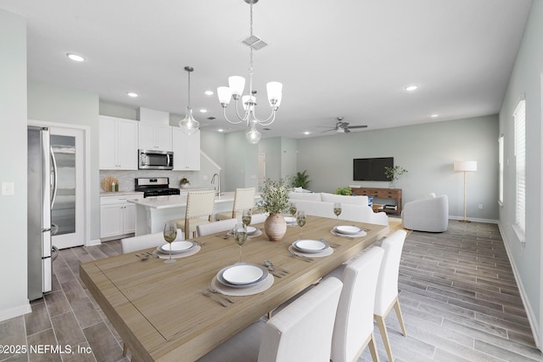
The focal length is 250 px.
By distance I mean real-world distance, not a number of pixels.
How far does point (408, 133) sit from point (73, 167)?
792cm

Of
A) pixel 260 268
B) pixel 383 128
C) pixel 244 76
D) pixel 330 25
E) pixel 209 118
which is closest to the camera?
pixel 260 268

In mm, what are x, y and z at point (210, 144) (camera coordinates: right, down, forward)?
(-1918, -1165, 7960)

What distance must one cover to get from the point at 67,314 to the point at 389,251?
272 centimetres

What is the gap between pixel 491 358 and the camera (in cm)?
171

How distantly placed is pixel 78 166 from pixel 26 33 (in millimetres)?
2209

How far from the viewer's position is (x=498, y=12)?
2157mm

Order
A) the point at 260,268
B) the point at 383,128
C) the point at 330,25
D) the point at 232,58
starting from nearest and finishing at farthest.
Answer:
the point at 260,268 < the point at 330,25 < the point at 232,58 < the point at 383,128

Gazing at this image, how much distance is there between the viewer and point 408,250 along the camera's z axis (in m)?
3.98

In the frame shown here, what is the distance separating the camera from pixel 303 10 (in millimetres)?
2126

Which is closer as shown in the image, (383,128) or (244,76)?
(244,76)

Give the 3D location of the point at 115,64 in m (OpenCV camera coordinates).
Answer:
(-1.97, -1.48, 3.19)

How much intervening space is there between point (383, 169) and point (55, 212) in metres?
7.79

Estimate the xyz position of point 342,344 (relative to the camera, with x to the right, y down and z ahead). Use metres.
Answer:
(0.35, 0.79, 1.22)

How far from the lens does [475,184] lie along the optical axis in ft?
20.4

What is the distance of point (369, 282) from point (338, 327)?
28 cm

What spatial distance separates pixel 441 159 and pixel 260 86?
18.1 ft

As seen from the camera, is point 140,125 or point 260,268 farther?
point 140,125

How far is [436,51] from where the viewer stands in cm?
283

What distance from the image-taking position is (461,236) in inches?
189

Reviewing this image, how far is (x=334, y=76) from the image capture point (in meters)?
3.57

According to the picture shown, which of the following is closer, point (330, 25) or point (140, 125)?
point (330, 25)

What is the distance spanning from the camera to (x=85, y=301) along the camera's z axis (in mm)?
2443
